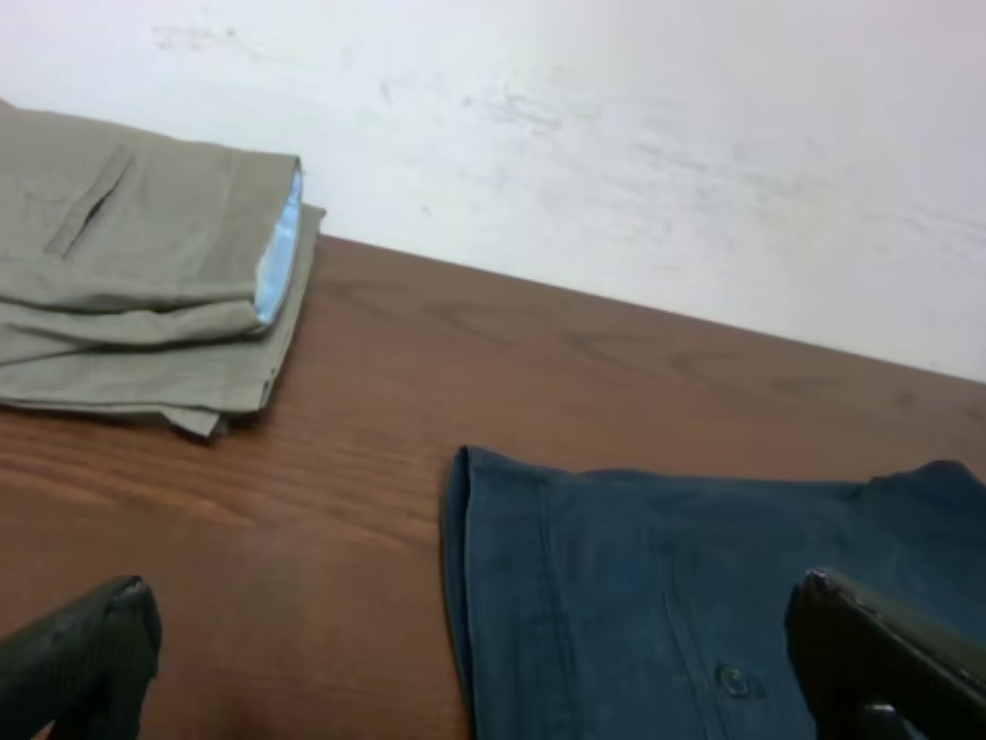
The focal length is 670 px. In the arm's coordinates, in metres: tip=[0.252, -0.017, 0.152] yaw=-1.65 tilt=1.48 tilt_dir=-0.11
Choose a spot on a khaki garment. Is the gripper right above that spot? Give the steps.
Khaki garment: pixel (44, 243)
Spot straight below the gripper: below the picture
Error right in the picture ~ -0.228 m
Error up in the picture ~ 0.312 m
Picture right, in the arm's axes = (cos(yaw), sin(yaw)) = (cos(-1.65), sin(-1.65)) = (-0.079, -0.997)
Picture up, in the arm's axes = (-sin(yaw), cos(yaw)) = (0.997, -0.079)
Move = error right * picture right + error up * picture up = -0.228 * (-0.079, -0.997) + 0.312 * (0.997, -0.079) = (0.329, 0.203) m
New position = tip + move = (0.252, -0.017) + (0.329, 0.203) = (0.581, 0.186) m
Distance to move = sqrt(0.329**2 + 0.203**2) = 0.387 m
Lined up (within 0.02 m)? 0.387 >= 0.02, so no
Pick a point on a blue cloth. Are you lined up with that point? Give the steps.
Blue cloth: pixel (623, 572)
Spot straight below the gripper: below the picture
Error right in the picture ~ 0.124 m
Error up in the picture ~ 0.169 m
Picture right, in the arm's axes = (cos(yaw), sin(yaw)) = (cos(-1.65), sin(-1.65)) = (-0.079, -0.997)
Picture up, in the arm's axes = (-sin(yaw), cos(yaw)) = (0.997, -0.079)
Move = error right * picture right + error up * picture up = 0.124 * (-0.079, -0.997) + 0.169 * (0.997, -0.079) = (0.159, -0.137) m
New position = tip + move = (0.252, -0.017) + (0.159, -0.137) = (0.411, -0.154) m
Distance to move = sqrt(0.159**2 + (-0.137)**2) = 0.210 m
Lined up (within 0.02 m)? 0.210 >= 0.02, so no
